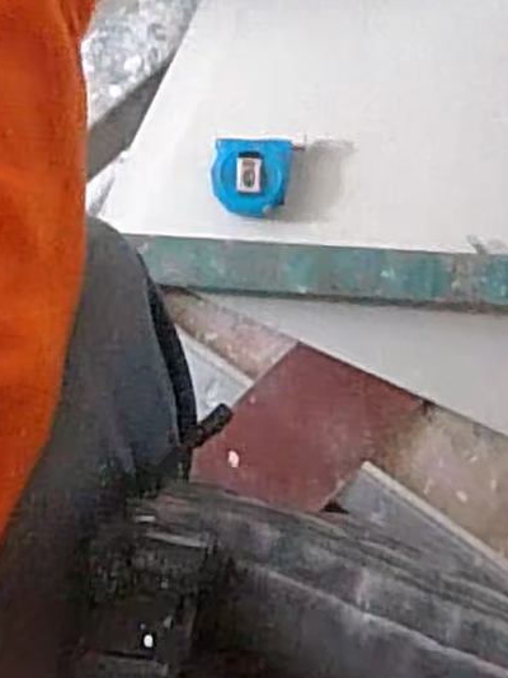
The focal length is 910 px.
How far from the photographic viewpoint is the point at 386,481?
0.721m

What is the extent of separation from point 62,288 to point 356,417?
44.6cm

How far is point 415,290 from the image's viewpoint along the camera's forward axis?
0.669 metres

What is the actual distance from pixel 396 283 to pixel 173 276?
0.539 feet

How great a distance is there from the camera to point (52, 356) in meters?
0.321

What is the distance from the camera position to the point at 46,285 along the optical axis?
30.4 cm

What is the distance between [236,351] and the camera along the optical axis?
0.751m

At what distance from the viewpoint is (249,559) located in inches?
12.81

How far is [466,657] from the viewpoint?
30.0cm

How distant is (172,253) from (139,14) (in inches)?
9.12

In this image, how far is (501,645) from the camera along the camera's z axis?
30.0 cm

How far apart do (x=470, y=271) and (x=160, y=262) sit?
0.744 feet

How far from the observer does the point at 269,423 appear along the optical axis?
2.358 feet

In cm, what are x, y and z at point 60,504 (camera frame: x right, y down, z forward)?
(-7.1, 5.9, 35.1)

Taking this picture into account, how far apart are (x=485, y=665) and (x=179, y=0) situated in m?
0.612

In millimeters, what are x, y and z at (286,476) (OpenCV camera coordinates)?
(24, 100, 714)

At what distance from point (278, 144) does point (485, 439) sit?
28.3 centimetres

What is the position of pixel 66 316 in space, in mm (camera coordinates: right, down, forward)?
(-66, -8, 324)

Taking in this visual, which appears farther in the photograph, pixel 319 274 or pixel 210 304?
pixel 210 304
